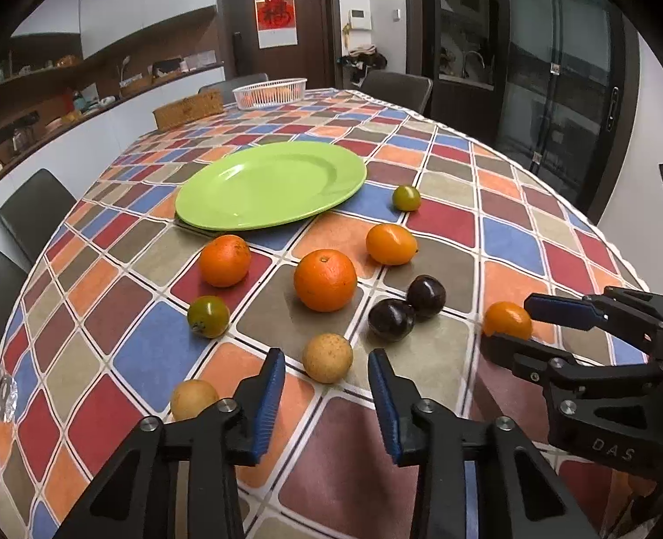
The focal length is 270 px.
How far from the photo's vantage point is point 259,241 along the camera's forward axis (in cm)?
22.6

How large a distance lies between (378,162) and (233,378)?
12.55 inches

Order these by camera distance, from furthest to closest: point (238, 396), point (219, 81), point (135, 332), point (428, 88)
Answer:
point (219, 81), point (428, 88), point (135, 332), point (238, 396)

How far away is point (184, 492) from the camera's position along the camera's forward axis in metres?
0.088

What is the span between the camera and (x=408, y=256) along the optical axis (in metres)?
0.187

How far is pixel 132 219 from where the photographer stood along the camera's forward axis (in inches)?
11.30

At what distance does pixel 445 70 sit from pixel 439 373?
2.574 metres

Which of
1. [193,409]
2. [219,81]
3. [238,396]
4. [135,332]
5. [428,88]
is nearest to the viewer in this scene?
[238,396]

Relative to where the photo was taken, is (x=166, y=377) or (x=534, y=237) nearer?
(x=166, y=377)

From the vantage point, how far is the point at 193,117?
743 mm

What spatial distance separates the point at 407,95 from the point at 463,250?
65.1cm

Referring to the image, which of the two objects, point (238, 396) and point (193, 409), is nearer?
point (238, 396)

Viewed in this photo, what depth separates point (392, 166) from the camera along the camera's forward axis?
0.335 m

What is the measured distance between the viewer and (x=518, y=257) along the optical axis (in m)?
0.208

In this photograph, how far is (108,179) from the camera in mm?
455

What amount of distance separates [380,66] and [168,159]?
198.4cm

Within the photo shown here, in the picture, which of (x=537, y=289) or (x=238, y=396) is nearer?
(x=238, y=396)

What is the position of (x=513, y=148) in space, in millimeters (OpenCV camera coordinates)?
(963, -659, 1083)

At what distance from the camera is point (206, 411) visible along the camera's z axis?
0.070 meters

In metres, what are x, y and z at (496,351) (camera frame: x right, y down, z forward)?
(0.089, 0.042, 0.119)

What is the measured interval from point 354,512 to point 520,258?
0.239m

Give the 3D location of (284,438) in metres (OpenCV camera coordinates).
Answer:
(-0.024, 0.085, 0.115)

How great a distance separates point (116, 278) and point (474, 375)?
12.37 inches
